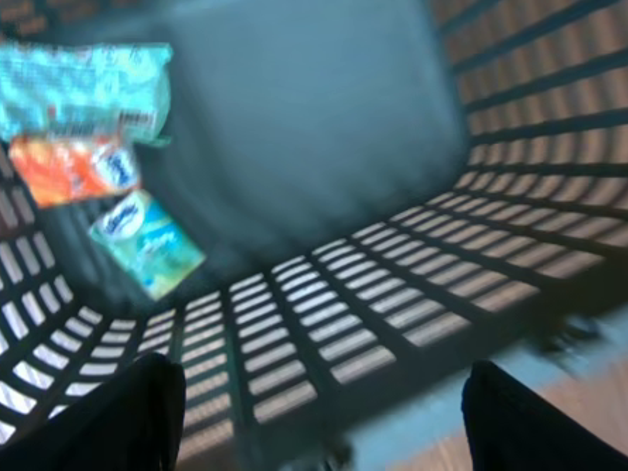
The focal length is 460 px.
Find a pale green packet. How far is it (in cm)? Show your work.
Pixel: (137, 231)
Edges: (113, 209), (183, 279)
Apparent size = √((183 − 113)² + (279 − 209)²) = 99 px
Real size ≈ 7.3 cm
Depth = focal length × real size ÷ apparent size = 460 × 7.3 ÷ 99 = 33.9 cm
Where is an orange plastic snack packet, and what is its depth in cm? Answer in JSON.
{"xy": [71, 168], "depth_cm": 31.3}
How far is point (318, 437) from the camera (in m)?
0.160
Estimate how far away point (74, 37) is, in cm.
33.9
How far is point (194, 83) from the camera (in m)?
0.367
